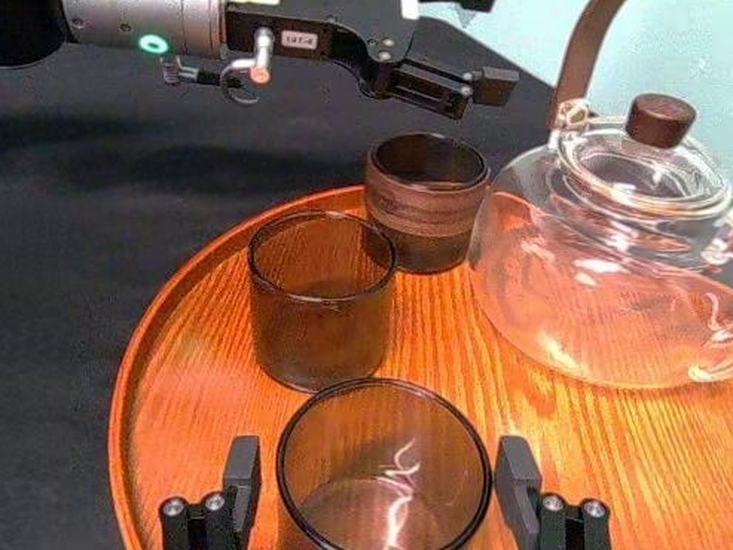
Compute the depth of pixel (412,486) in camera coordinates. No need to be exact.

20 cm

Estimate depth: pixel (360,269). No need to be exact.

30 cm

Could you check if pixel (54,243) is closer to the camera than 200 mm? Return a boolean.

false

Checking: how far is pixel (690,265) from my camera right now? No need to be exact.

25 cm

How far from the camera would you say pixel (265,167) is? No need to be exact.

44 cm

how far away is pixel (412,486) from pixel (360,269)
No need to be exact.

12 cm

